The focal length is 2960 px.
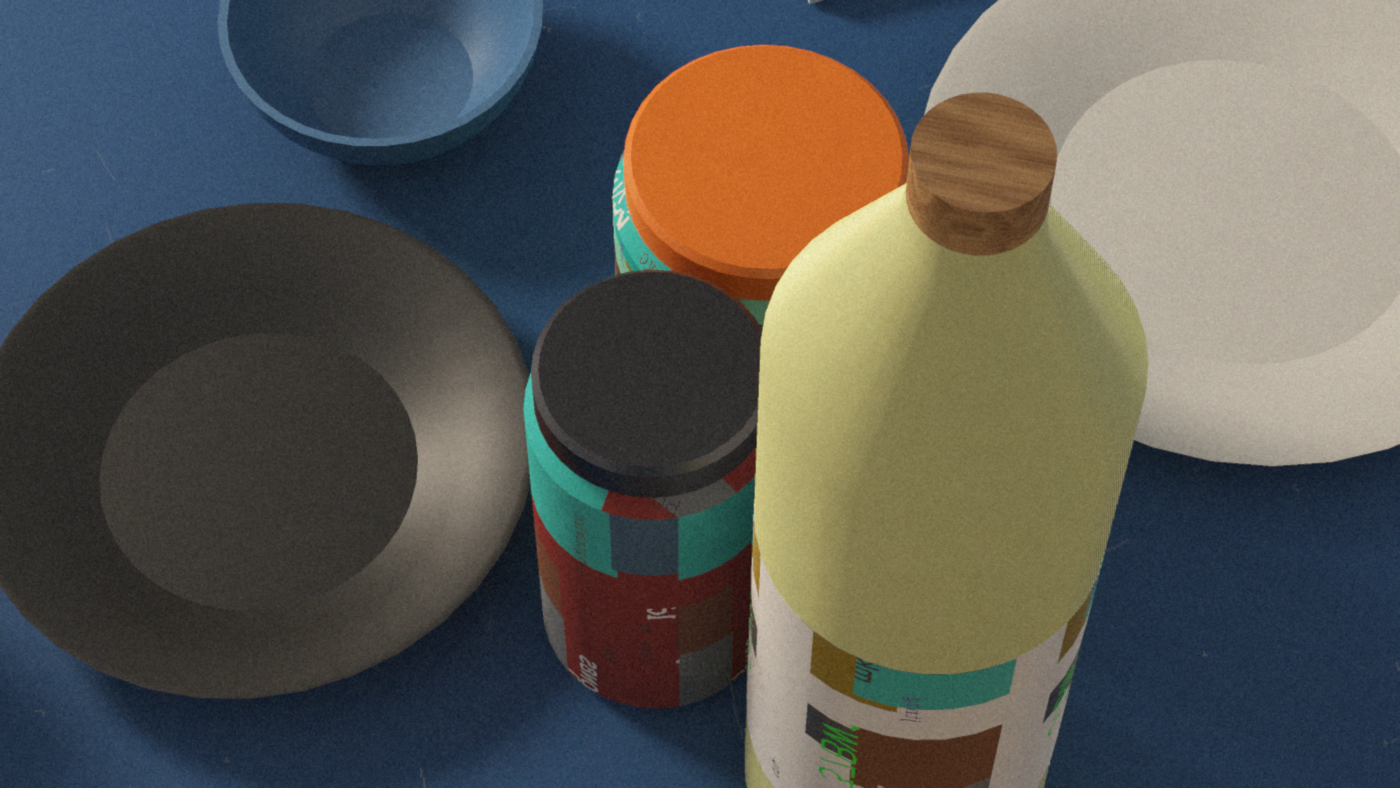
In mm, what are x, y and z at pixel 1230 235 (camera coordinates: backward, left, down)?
(-964, -173, -52)

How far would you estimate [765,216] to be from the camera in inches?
32.05

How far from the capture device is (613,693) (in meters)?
0.873

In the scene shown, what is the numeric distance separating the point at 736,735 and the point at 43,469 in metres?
0.228

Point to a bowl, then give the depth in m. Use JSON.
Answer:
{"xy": [379, 70], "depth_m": 0.997}

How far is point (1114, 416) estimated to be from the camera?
656 millimetres

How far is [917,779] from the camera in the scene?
30.41 inches

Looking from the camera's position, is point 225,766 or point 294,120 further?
point 294,120

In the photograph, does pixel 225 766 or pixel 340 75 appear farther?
pixel 340 75

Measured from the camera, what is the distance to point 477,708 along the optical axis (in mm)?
882

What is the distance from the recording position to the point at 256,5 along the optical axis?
98.5 cm

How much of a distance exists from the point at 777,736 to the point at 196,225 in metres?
0.276

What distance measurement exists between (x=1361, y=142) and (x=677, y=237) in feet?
0.942

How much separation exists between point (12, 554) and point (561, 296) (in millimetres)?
193

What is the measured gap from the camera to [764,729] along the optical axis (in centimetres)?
80.6

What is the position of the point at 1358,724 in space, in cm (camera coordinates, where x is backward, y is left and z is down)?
(-88.0, -19.6, 9.8)

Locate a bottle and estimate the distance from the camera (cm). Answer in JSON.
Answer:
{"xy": [936, 471], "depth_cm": 64.5}

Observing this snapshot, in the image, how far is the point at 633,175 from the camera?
0.821m

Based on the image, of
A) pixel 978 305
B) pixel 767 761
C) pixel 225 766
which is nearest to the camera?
pixel 978 305
